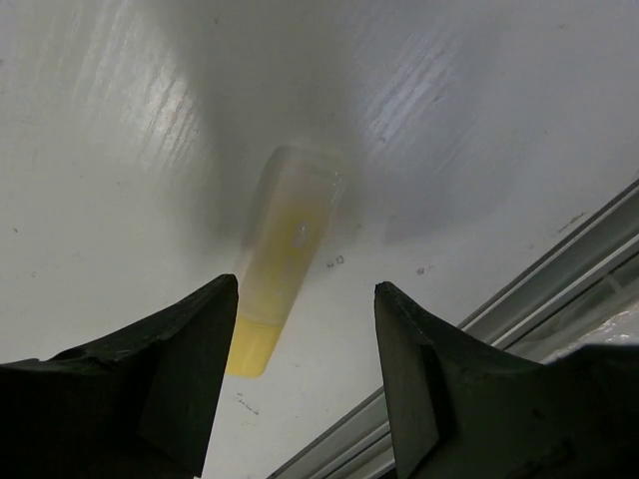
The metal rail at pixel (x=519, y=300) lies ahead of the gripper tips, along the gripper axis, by 2.3 cm.
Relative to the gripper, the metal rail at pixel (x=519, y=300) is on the right.
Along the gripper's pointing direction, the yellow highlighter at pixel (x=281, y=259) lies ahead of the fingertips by 1.2 cm.
